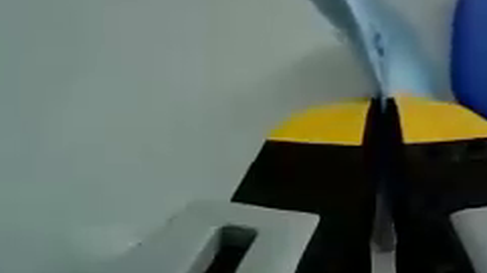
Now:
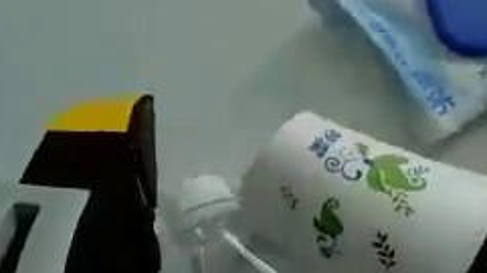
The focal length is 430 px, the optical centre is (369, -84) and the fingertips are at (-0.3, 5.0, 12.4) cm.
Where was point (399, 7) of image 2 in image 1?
[413, 24]
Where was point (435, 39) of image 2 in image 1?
[446, 87]
